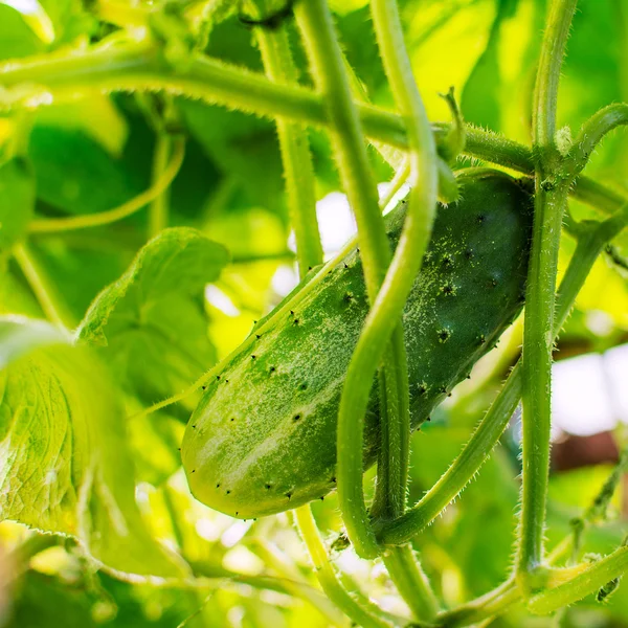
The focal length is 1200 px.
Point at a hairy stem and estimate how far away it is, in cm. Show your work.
Location: (157, 176)
Opposite edges: (156, 234), (163, 133)
Apparent size = sqrt((163 - 156)**2 + (234 - 133)**2) = 101 px
Physical size ~ 3.4 cm
Depth = focal length * physical size / apparent size = 1200 * 3.4 / 101 = 40.4 cm
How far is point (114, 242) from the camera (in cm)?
43.4
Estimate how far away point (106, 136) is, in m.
0.44
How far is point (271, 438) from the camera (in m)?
0.27
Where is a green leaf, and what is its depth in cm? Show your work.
Location: (159, 315)
Opposite edges: (130, 390), (191, 229)
Apparent size = sqrt((191 - 130)**2 + (390 - 229)**2) = 172 px
Physical size ~ 4.8 cm
Depth = focal length * physical size / apparent size = 1200 * 4.8 / 172 = 33.5 cm
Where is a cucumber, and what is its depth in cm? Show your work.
Location: (317, 344)
Opposite edges: (192, 489), (531, 206)
Apparent size = sqrt((531 - 192)**2 + (489 - 206)**2) = 442 px
Physical size ~ 10.1 cm
Depth = focal length * physical size / apparent size = 1200 * 10.1 / 442 = 27.4 cm
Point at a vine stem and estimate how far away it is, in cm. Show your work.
Location: (122, 207)
Opposite edges: (32, 232), (181, 163)
Apparent size = sqrt((181 - 32)**2 + (232 - 163)**2) = 164 px
Physical size ~ 5.3 cm
Depth = focal length * physical size / apparent size = 1200 * 5.3 / 164 = 38.8 cm
